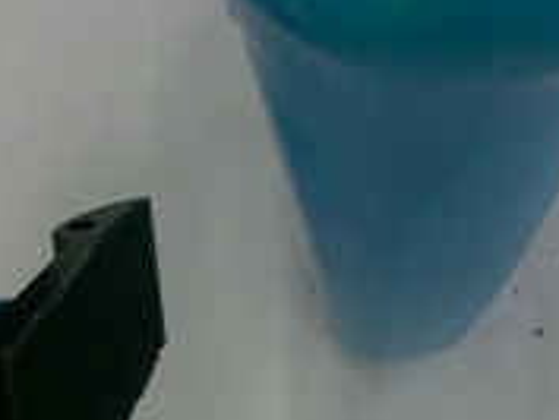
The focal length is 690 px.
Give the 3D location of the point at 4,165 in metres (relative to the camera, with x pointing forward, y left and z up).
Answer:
(0.223, 0.085, 0.014)

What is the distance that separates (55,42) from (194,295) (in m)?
0.102

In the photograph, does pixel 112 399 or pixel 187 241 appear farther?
pixel 187 241

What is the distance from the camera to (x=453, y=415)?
18.2cm

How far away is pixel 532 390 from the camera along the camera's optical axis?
18.2cm

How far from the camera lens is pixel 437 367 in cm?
18.7

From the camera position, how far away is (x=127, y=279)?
96 mm

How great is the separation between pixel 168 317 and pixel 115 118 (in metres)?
0.068

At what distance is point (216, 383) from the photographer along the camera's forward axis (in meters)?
0.192

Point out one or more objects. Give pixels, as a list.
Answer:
- bottle [443,52]

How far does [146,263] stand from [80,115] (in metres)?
0.132

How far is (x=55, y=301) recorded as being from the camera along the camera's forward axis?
3.03 inches

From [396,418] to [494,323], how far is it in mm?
38

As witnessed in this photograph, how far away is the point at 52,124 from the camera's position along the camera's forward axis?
0.226 m

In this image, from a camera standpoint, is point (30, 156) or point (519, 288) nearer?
point (519, 288)

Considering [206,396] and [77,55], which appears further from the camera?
[77,55]

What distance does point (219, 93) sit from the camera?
22.4cm

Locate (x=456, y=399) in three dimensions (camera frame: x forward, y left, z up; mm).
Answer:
(183, -48, -52)
